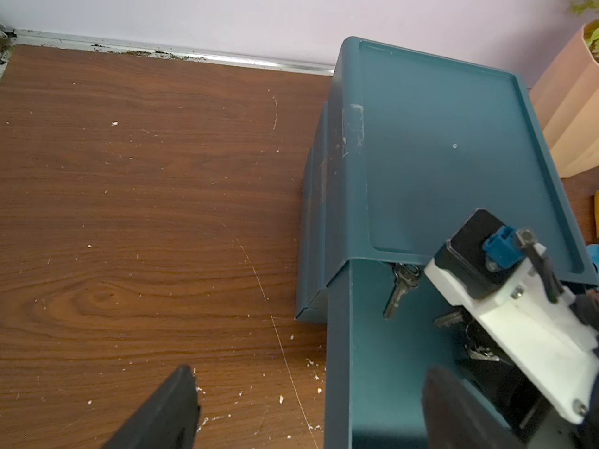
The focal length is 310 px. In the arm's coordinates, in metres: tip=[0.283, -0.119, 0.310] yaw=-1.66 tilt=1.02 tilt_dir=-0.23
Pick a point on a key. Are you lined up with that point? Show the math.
Key: at (408, 274)
Spot straight below the gripper: (249, 388)
Error right in the picture ~ 0.092 m
Error up in the picture ~ 0.061 m
Picture right, in the arm's axes = (cos(yaw), sin(yaw)) = (cos(-1.66), sin(-1.66)) = (-0.089, -0.996)
Picture up, in the arm's axes = (-sin(yaw), cos(yaw)) = (0.996, -0.089)
Move = error right * picture right + error up * picture up = 0.092 * (-0.089, -0.996) + 0.061 * (0.996, -0.089) = (0.053, -0.097) m
Target = tip + move = (0.283, -0.119) + (0.053, -0.097) = (0.336, -0.216) m
Length of the move = sqrt(0.053**2 + (-0.097)**2) = 0.111 m
Lined up (within 0.02 m)? 0.111 >= 0.02, so no
